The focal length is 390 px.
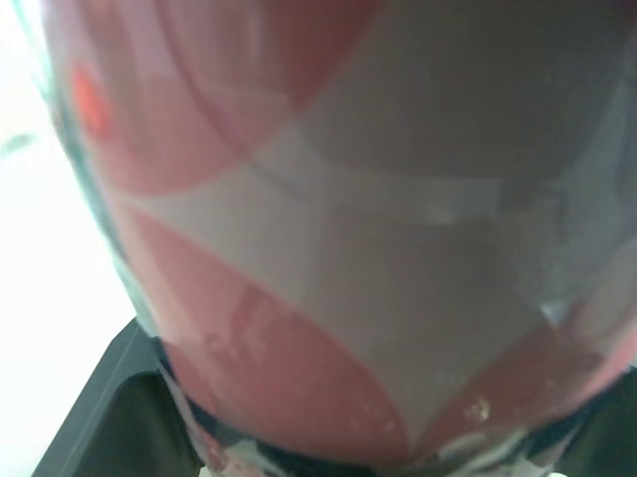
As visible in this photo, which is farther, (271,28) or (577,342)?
(577,342)

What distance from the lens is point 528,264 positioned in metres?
0.052

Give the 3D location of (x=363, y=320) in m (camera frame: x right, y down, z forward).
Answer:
(0.006, 0.011, 0.050)

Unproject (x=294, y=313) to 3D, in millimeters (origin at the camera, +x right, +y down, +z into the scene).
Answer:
(-3, 10, 50)

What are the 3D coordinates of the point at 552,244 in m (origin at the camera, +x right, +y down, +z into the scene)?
(0.032, 0.001, 0.052)

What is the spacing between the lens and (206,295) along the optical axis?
0.171 feet

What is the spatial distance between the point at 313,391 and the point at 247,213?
0.026 metres

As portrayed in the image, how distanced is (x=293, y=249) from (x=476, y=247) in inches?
0.90

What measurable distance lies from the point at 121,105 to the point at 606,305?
0.078m

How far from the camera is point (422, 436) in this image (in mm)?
57

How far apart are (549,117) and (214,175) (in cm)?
4.0

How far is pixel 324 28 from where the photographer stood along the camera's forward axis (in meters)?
0.039

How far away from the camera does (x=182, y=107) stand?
0.044m

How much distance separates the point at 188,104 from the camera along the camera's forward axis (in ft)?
0.144

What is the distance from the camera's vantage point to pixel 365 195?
0.045m

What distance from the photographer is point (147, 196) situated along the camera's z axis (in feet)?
0.163

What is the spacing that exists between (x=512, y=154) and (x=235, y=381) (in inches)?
1.85

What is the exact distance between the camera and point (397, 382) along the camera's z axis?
5.3cm
